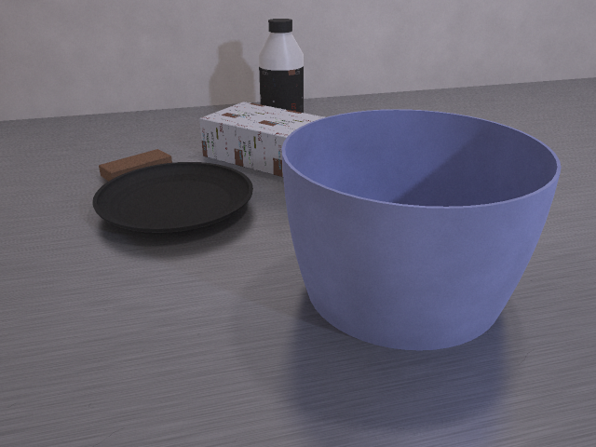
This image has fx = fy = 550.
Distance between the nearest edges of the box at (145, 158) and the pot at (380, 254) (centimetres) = 24.4 centimetres
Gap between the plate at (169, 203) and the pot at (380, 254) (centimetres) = 8.8 centimetres
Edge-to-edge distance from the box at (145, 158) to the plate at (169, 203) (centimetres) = 1.3 centimetres
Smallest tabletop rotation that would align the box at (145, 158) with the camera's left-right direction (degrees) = 42 degrees
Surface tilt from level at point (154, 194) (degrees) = 0 degrees
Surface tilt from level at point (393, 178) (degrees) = 81 degrees
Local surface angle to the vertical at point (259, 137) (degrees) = 1 degree
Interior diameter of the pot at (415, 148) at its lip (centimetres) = 17.1 centimetres
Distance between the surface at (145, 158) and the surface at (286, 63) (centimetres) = 21.3 centimetres
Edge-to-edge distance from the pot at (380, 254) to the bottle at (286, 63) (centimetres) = 27.6 centimetres
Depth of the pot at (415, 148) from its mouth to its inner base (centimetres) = 10.8 centimetres
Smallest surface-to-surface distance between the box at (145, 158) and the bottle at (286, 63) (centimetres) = 15.7 centimetres
